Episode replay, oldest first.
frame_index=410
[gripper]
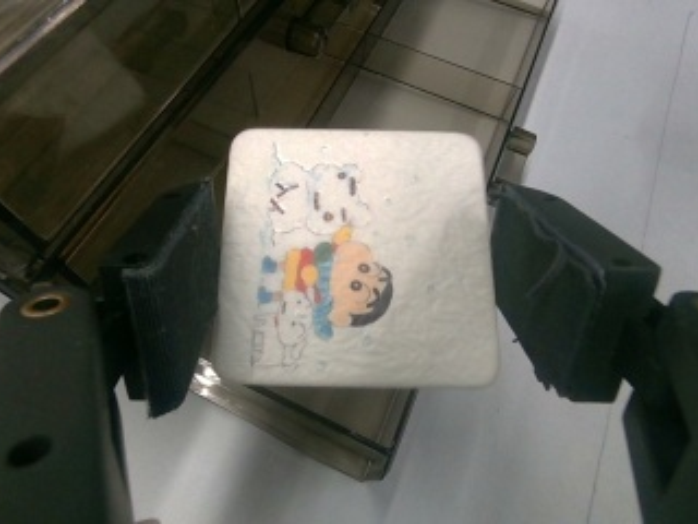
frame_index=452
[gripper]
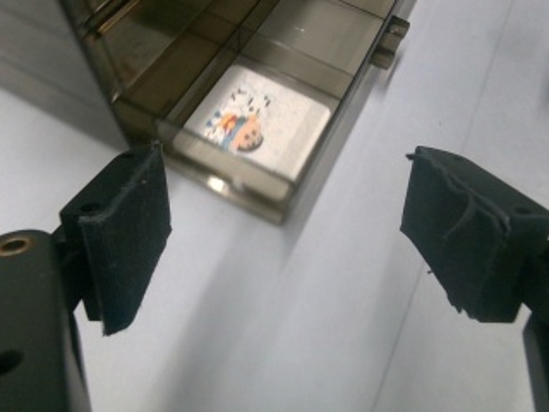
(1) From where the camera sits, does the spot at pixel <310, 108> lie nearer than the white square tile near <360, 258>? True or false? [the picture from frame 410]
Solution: False
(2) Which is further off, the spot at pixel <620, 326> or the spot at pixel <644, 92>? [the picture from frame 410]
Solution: The spot at pixel <644, 92> is the more distant one.
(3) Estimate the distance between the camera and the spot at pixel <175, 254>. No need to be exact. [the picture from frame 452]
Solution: The spot at pixel <175, 254> sits about 15 cm away.
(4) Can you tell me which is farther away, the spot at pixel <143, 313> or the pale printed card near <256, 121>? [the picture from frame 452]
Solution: That would be the pale printed card near <256, 121>.
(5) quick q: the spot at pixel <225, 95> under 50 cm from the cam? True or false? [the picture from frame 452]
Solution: True
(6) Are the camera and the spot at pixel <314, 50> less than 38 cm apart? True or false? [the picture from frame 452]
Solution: True
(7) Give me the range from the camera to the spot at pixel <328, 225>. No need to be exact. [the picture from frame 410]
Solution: Roughly 10 cm.
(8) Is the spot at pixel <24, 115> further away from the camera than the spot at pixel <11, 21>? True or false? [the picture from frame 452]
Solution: True
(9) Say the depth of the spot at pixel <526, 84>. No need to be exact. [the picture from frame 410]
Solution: 21 cm from the camera.
